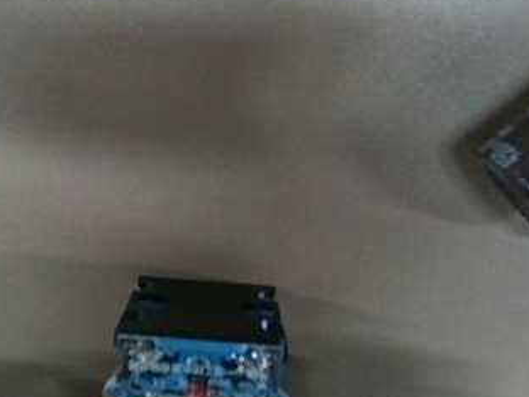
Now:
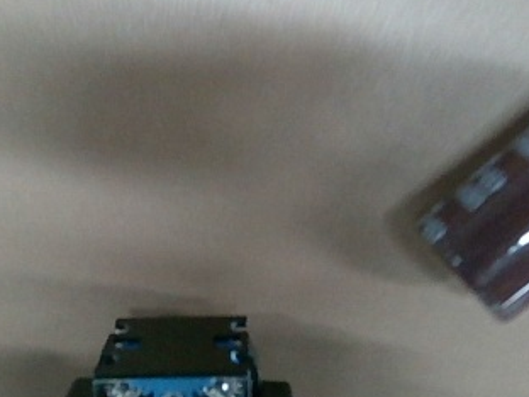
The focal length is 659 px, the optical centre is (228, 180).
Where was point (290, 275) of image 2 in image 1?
[329, 212]
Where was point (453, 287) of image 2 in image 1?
[515, 226]
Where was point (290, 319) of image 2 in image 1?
[327, 263]
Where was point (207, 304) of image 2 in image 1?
[232, 244]
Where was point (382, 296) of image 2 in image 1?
[432, 237]
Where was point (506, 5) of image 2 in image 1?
out of view
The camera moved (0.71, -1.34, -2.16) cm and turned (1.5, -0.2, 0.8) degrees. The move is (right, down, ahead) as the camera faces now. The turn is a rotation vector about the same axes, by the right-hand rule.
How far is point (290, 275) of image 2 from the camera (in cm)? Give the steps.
In image 1: (329, 212)
Lens distortion: small
Without the rotation = (329, 212) rotated by (-1.5, 0.2, -0.8) degrees = (332, 228)
Shift in y = 228 - 275 = -47 px
Pixels from centre = 228 - 180 = 48 px
Depth = (focal length × move down - pixels from centre × move ahead) / shift = (659 × (-1.34) - 48 × (-2.16)) / (-47) = (-883.06 - (-103.68)) / (-47) = -779.38 / (-47) = 16.6 cm
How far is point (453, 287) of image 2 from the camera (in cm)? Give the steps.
In image 1: (515, 226)
Lens distortion: small
Without the rotation = (515, 226) rotated by (-1.5, 0.2, -0.8) degrees = (519, 239)
Shift in x = 519 - 453 = 66 px
Pixels from centre = 519 - 228 = 291 px
Depth = (focal length × move right - pixels from centre × move ahead) / shift = (659 × 0.71 - 291 × (-2.16)) / 66 = (467.89 - (-628.56)) / 66 = 1096.45 / 66 = 16.6 cm
